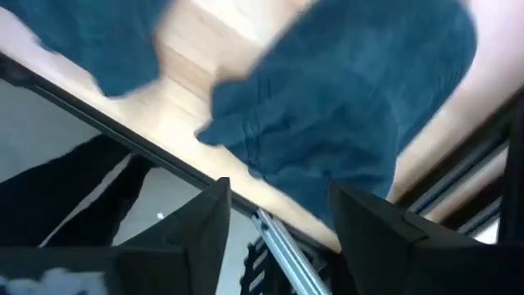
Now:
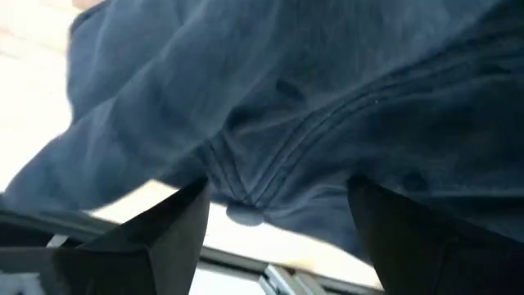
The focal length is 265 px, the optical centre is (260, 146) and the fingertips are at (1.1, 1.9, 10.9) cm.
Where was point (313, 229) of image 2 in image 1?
[285, 188]
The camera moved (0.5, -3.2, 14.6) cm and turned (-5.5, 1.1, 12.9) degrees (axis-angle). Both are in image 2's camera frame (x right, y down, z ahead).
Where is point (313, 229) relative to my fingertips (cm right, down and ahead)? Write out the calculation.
Match in image 1: (285, 188)
Lens distortion: small
Corrected for the turn = (285, 188) rotated by (5.5, -1.1, -12.9) degrees = (286, 156)
Parallax in y = 156 - 229 = -73 px
Pixels from centre = 156 - 146 = 10 px
Depth = (focal length * move down - pixels from centre * move ahead) / parallax = (265 * (-3.2) - 10 * 14.6) / (-73) = (-848 - 146) / (-73) = -994 / (-73) = 13.6 cm
Right of the camera = (x - centre x) * depth / focal length = (313 - 260) * 13.6 / 265 = 2.7 cm
Down from the camera = (y - centre y) * depth / focal length = (229 - 146) * 13.6 / 265 = 4.3 cm
Offset = (right, down, depth) - fingertips = (2.7, 4.3, 13.6) - (1.1, 1.9, 10.9) = (1.6, 2.4, 2.7) cm
Between the fingers? no
